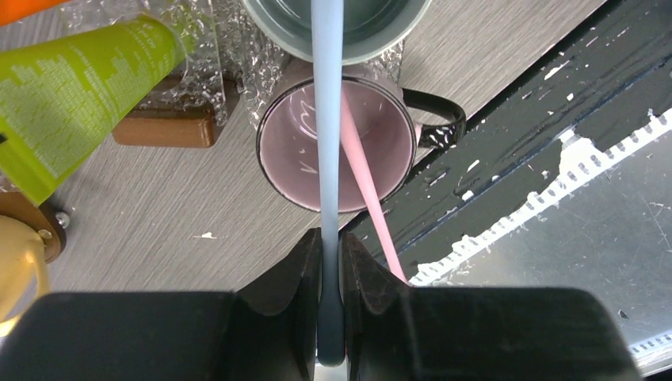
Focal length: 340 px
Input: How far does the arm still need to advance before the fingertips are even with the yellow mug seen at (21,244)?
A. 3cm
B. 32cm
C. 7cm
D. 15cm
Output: C.
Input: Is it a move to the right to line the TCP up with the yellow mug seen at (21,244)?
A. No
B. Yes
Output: A.
